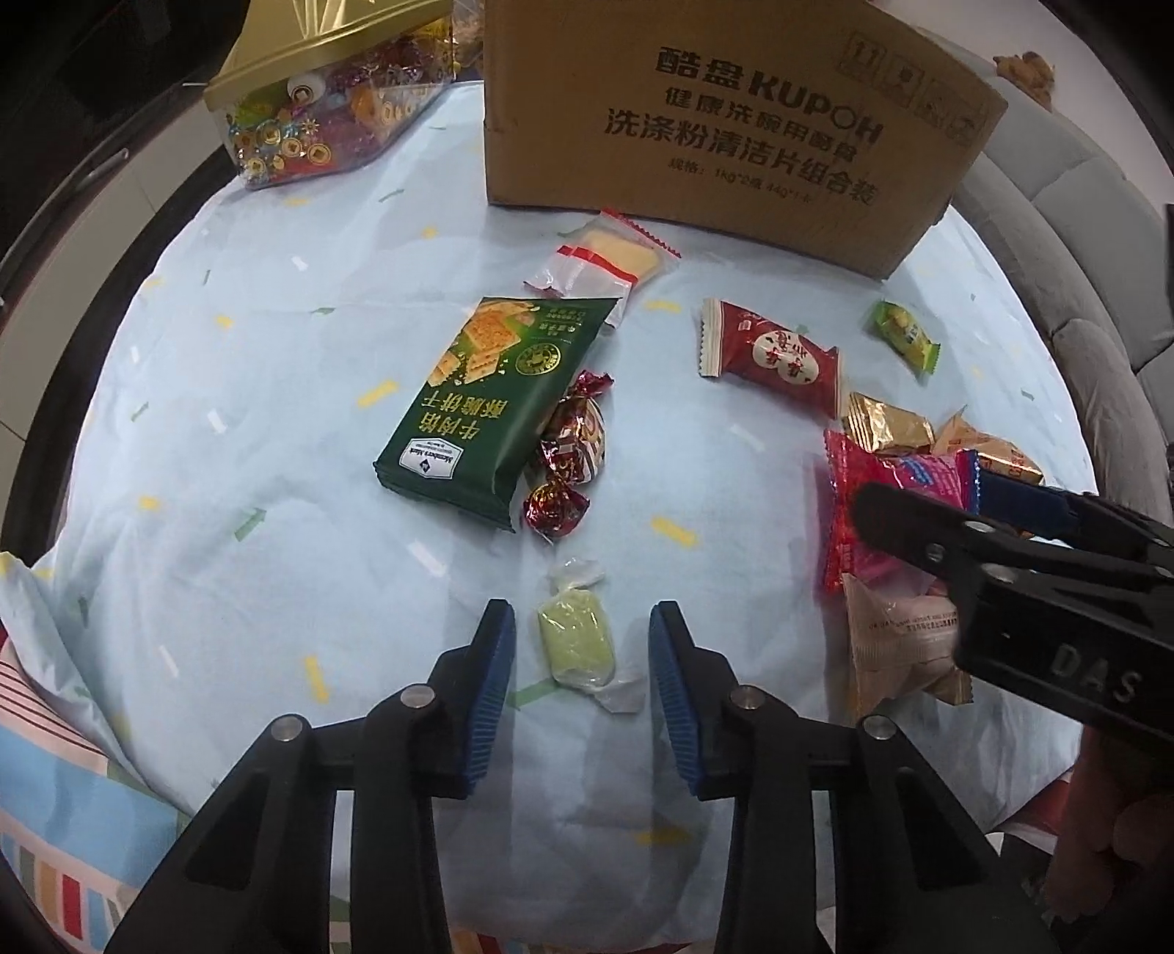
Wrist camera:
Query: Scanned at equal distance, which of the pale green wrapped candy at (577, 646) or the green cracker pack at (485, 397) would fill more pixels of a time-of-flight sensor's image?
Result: the green cracker pack
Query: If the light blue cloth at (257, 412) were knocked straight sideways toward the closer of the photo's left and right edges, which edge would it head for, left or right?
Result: left
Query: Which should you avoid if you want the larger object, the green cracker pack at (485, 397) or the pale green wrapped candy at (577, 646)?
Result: the pale green wrapped candy
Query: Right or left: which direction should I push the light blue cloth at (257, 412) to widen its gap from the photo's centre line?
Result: left
